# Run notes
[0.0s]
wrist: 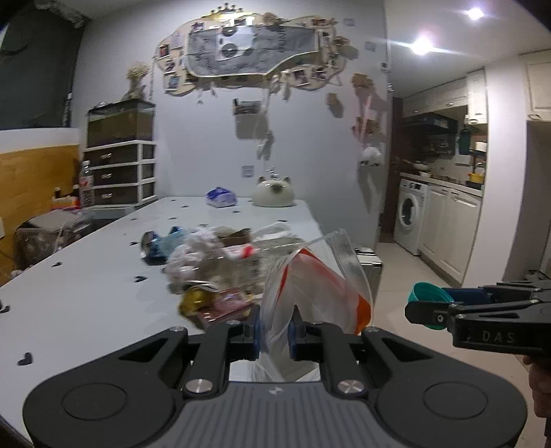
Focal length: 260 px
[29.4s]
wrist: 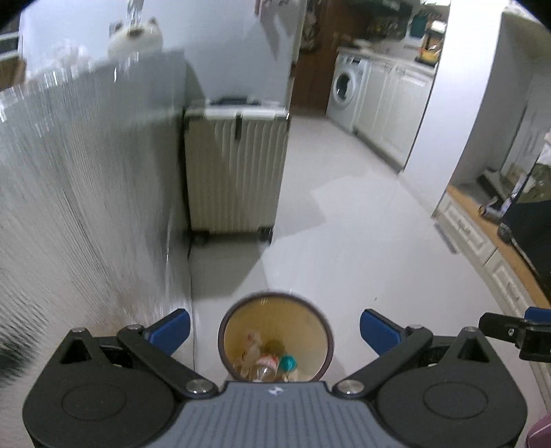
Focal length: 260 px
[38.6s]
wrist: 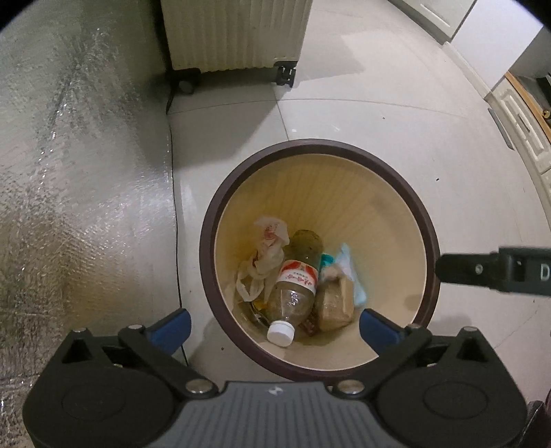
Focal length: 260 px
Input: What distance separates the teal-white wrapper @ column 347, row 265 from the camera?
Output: 358 mm
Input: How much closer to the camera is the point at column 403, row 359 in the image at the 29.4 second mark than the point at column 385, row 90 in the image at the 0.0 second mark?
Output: 934 mm
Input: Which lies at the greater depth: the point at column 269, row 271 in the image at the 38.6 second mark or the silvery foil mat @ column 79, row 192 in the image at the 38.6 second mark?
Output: the point at column 269, row 271 in the image at the 38.6 second mark
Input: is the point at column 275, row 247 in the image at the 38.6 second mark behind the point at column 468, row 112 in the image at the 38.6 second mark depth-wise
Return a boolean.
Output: false
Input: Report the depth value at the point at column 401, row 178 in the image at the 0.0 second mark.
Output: 3128 mm
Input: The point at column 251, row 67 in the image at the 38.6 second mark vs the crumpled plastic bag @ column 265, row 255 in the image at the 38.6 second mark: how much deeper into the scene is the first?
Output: 181 mm
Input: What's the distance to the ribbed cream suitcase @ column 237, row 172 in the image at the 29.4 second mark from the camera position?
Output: 844 mm
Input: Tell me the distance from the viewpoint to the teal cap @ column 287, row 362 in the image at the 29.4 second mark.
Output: 728 mm
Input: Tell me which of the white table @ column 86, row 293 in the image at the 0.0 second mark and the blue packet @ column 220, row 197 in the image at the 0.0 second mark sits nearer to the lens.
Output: the white table
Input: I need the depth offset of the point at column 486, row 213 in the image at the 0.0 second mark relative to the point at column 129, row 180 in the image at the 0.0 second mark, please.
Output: 494 mm
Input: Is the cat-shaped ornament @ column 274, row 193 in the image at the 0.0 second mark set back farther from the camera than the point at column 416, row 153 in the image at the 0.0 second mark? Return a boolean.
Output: false
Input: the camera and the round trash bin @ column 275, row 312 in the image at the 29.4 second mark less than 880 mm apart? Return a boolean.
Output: true
